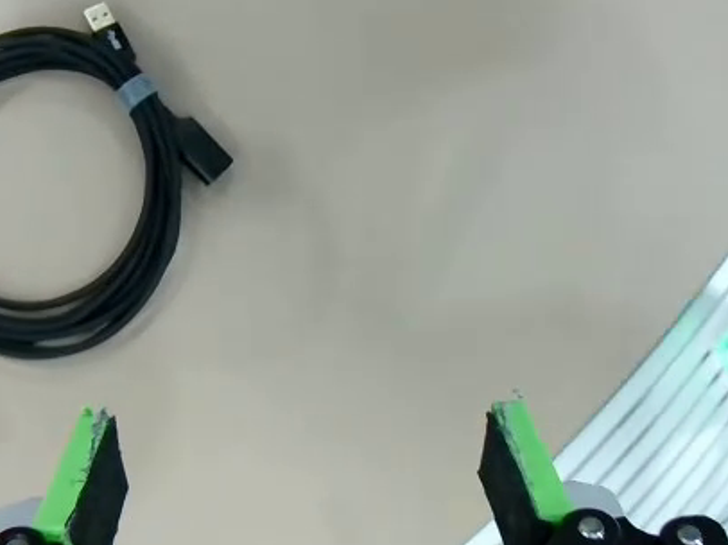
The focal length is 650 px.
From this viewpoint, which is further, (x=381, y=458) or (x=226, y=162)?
(x=381, y=458)

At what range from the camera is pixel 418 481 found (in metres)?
0.342

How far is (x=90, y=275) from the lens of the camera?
0.290 meters

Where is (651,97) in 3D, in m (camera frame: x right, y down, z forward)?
(0.188, -0.111, 0.383)

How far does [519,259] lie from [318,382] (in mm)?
130

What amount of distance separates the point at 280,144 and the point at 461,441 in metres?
0.186

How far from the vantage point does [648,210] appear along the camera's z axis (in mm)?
383

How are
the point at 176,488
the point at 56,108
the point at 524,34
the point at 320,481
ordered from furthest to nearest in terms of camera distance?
the point at 524,34 > the point at 320,481 > the point at 176,488 > the point at 56,108

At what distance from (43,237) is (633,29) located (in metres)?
0.371

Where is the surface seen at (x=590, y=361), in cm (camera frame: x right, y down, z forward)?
(13.6, 5.3, 37.2)

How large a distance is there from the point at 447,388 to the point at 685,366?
36.0 cm

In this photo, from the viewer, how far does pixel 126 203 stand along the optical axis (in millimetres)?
294

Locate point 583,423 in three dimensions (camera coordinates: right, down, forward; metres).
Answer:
(0.134, 0.091, 0.372)

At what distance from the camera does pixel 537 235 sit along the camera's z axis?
0.359 m

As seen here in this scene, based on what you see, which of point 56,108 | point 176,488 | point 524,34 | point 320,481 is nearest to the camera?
point 56,108

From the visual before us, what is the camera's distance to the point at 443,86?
0.340m

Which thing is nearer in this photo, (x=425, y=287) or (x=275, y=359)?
(x=275, y=359)

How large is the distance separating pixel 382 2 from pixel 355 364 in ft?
0.631

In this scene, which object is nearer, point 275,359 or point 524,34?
point 275,359

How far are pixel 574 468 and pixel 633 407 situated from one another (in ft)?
0.264

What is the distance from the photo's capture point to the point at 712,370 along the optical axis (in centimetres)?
59.1

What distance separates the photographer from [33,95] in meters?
0.279

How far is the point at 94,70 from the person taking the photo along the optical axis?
0.278m
